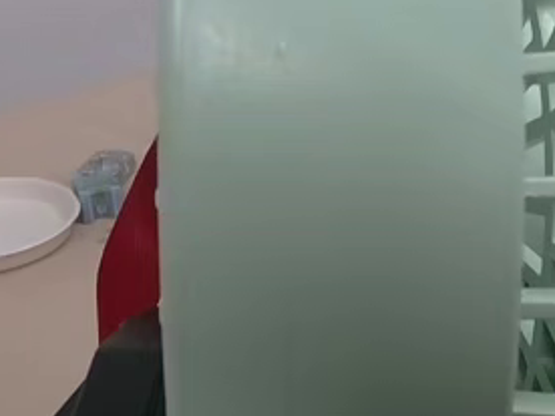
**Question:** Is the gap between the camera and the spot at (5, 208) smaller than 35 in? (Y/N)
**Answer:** Y

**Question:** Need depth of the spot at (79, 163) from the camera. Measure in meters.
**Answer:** 0.551 m

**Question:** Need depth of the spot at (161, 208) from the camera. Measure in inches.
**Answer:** 2.3 in

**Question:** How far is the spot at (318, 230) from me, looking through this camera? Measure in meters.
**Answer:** 0.056 m

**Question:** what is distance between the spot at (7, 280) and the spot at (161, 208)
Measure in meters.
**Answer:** 0.386 m

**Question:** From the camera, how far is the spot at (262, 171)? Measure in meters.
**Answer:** 0.056 m

